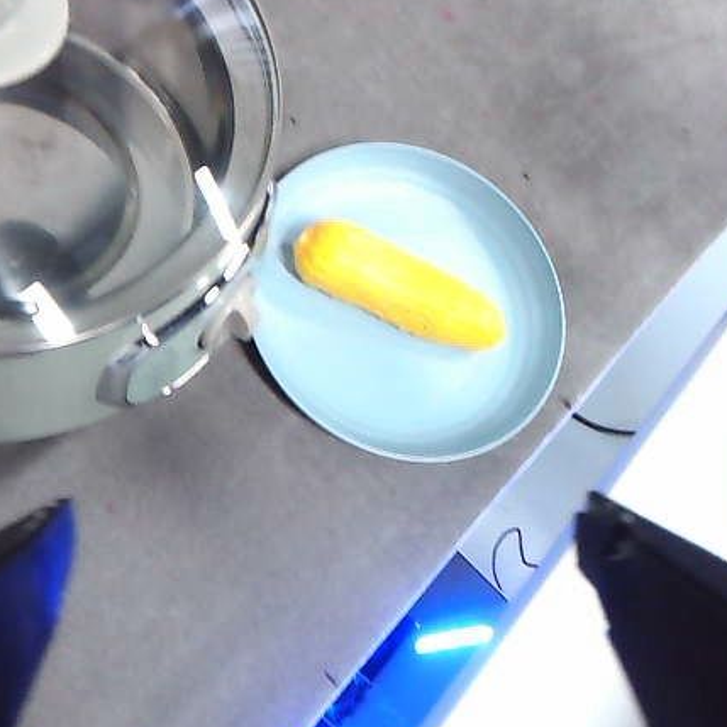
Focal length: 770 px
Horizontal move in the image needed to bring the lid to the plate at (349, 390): right.
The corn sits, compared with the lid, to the right in the photo.
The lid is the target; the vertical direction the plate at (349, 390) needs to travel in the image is up.
